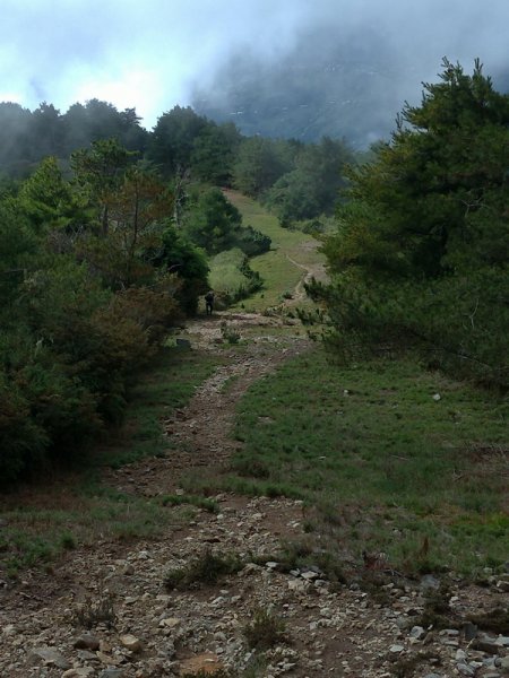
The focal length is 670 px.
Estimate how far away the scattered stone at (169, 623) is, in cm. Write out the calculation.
Endpoints: (159, 622), (180, 622)
Real span ≈ 19.8 cm
Span in pixels = 180 − 159 = 21 px
Distance from the camera = focal length × real span / span in pixels = 670 × 19.8 / 21 = 631.7 cm
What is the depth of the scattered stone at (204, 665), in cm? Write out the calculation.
Endpoints: (179, 670), (223, 665)
Real span ≈ 38.6 cm
Span in pixels = √((223 − 179)² + (670 − 665)²) = 44 px
Distance from the camera = focal length × real span / span in pixels = 670 × 38.6 / 44 = 587.8 cm
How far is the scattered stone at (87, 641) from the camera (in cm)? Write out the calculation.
Endpoints: (73, 641), (99, 645)
Real span ≈ 23.7 cm
Span in pixels = √((99 − 73)² + (645 − 641)²) = 26 px
Distance from the camera = focal length × real span / span in pixels = 670 × 23.7 / 26 = 610.7 cm
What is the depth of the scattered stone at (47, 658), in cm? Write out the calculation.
Endpoints: (28, 654), (70, 663)
Real span ≈ 36.4 cm
Span in pixels = √((70 − 28)² + (663 − 654)²) = 43 px
Distance from the camera = focal length × real span / span in pixels = 670 × 36.4 / 43 = 567.2 cm
